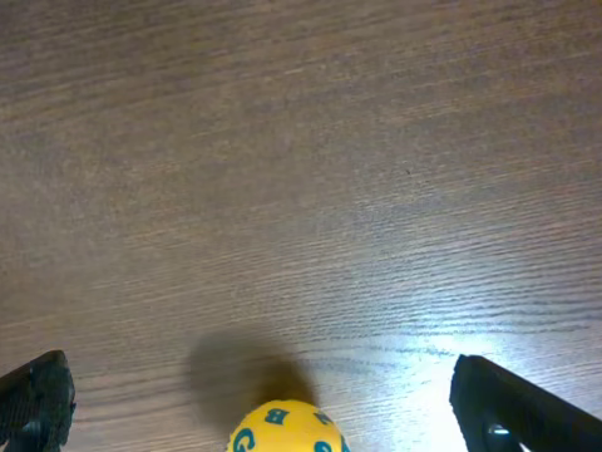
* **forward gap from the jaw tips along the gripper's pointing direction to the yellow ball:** 6.4 centimetres.
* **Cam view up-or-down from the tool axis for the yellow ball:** Down.
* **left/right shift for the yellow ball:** 0.9 centimetres to the right.
